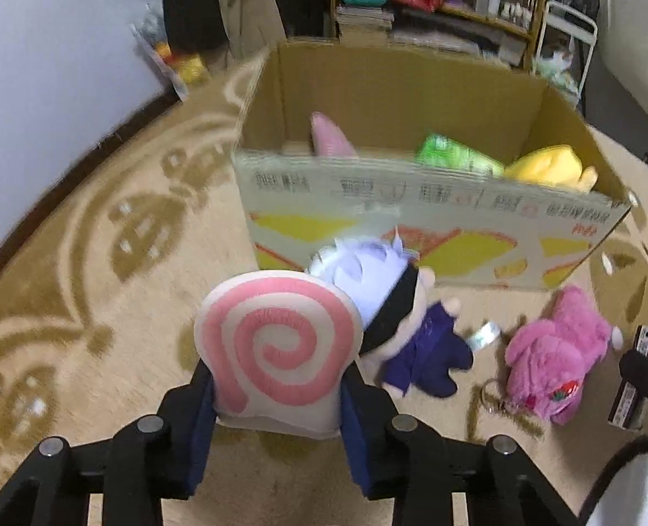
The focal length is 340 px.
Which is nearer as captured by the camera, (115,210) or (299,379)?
(299,379)

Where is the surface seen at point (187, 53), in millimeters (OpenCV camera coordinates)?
(-424, -701, 906)

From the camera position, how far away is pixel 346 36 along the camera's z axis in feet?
3.215

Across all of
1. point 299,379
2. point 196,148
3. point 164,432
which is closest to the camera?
point 164,432

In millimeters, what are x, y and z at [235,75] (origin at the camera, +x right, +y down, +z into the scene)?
(-128, -293, 462)

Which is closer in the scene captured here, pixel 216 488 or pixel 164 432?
pixel 164 432

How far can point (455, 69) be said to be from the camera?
0.229m

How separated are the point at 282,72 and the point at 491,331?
239 millimetres

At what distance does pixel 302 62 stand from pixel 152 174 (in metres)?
0.190

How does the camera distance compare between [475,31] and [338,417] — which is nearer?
[338,417]

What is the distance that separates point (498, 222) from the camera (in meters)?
0.173

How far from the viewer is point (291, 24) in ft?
3.173

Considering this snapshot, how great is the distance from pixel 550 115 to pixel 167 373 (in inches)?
14.14

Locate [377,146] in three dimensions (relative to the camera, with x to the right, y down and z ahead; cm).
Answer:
(5.2, -10.8, 30.5)

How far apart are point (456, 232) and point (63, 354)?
29.5 centimetres

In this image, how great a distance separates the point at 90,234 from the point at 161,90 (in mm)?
1128

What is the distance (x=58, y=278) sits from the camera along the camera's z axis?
0.785 ft

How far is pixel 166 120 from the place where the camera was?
1.256 feet

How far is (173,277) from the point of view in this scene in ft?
0.767

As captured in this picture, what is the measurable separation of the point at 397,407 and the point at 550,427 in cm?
12.1

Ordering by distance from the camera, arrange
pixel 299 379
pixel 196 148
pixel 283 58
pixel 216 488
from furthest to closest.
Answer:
pixel 196 148 → pixel 283 58 → pixel 216 488 → pixel 299 379

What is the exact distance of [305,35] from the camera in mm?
1032

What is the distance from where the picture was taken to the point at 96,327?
203 millimetres
